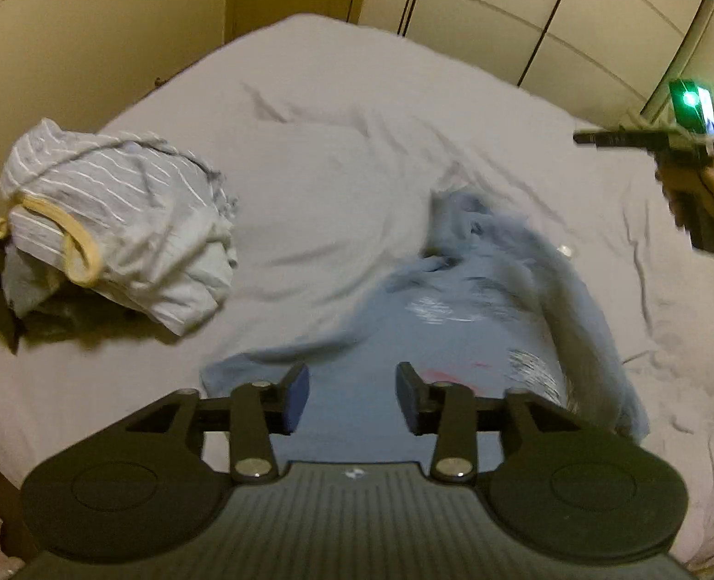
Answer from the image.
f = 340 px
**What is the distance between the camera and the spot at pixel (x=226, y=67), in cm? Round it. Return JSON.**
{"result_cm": 61}

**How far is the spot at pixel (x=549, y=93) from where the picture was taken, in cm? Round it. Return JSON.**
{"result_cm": 153}

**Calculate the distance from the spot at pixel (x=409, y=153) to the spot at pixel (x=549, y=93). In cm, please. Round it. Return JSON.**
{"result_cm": 169}

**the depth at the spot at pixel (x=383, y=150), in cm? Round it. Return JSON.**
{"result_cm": 57}

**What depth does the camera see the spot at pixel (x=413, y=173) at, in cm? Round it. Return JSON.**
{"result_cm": 56}

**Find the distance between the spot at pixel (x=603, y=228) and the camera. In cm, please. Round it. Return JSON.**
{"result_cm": 64}

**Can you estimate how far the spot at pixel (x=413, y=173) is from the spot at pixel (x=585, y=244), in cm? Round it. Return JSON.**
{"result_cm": 40}

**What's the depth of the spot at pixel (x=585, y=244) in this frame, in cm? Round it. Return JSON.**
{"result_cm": 59}

